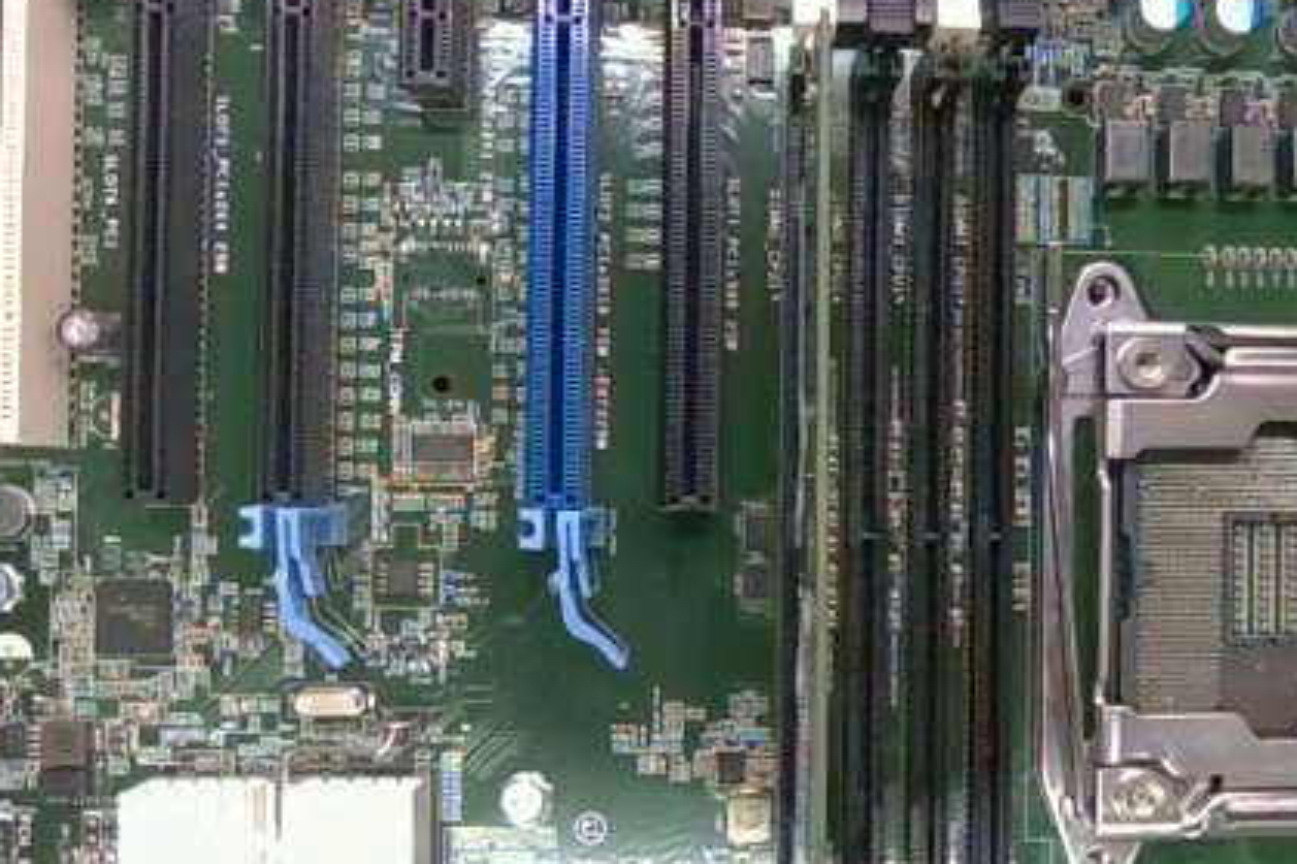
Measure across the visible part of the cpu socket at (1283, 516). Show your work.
Real span ≈ 8.3 cm
Edge pixels: (1280, 833), (1286, 329)
Span in pixels = sqrt((1286 - 1280)^2 + (833 - 329)^2) = 504 px
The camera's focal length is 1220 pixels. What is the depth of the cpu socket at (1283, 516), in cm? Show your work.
Depth = focal length * real span / span in pixels = 1220 * 8.3 / 504 = 20.1 cm
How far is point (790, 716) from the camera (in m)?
0.197
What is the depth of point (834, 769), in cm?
19.7
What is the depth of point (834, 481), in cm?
19.8
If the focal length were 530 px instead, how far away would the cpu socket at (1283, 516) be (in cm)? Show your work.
Depth = focal length * real span / span in pixels = 530 * 8.3 / 504 = 8.7 cm
